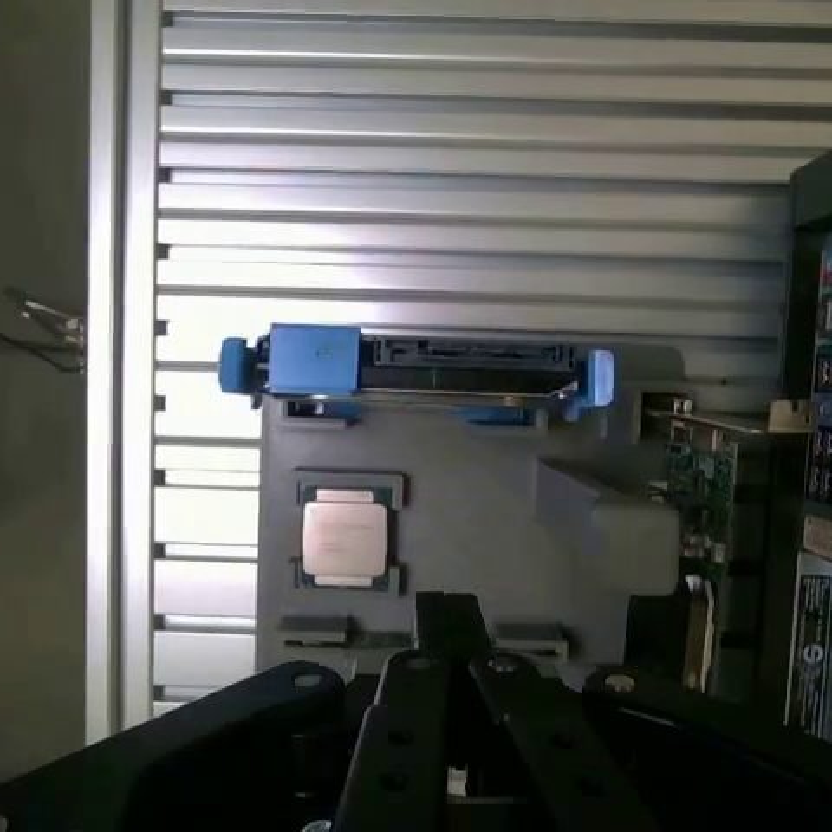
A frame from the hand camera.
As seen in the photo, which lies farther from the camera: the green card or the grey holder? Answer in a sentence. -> Between the green card and the grey holder, the greater distance from the camera belongs to the grey holder.
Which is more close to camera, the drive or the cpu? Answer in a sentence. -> Checking the drive against the cpu, the one with less depth is the drive.
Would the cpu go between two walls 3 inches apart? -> yes
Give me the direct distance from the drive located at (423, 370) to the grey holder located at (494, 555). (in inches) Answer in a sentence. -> Taking depth into account, the drive and the grey holder are 7.1 inches apart.
